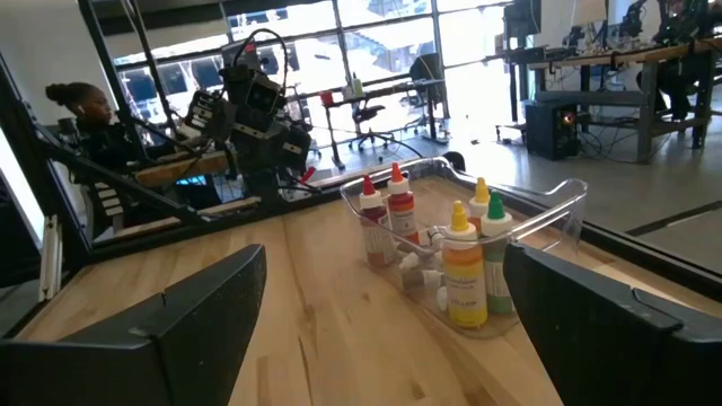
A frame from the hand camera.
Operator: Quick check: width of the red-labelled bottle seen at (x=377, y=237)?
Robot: Approximately 37 mm.
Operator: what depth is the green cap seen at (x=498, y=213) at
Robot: Approximately 334 mm.
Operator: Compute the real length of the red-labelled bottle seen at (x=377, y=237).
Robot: Approximately 121 mm.
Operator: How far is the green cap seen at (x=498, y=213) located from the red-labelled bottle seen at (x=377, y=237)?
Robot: Approximately 181 mm.
